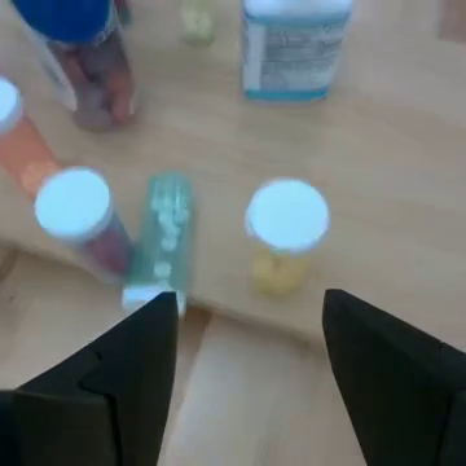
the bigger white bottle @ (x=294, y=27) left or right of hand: right
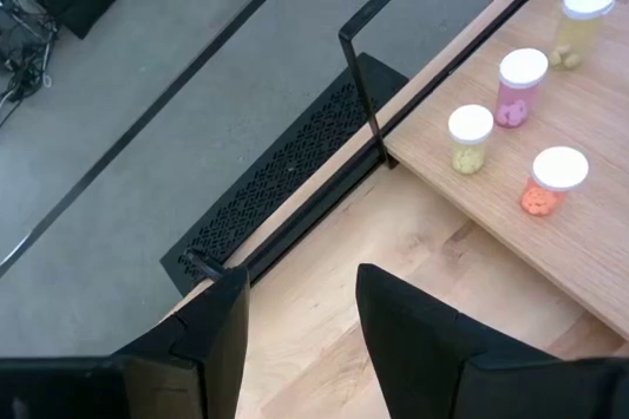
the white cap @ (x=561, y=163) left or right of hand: right
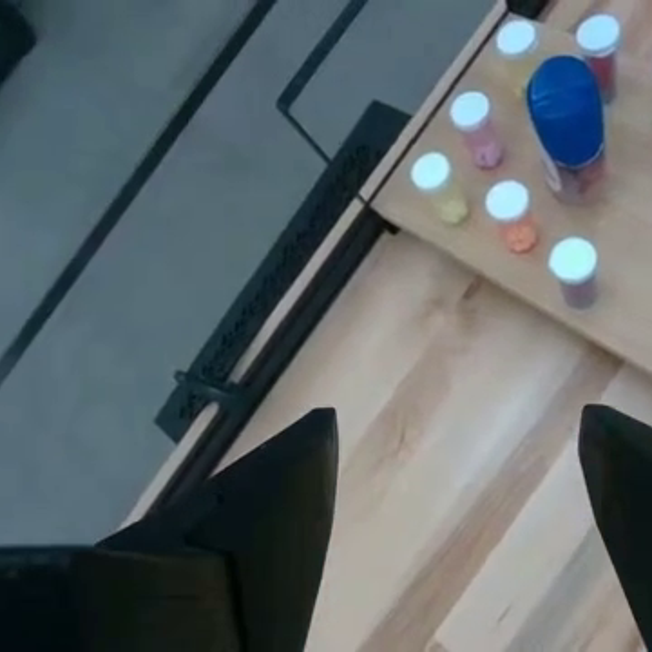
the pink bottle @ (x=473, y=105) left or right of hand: right
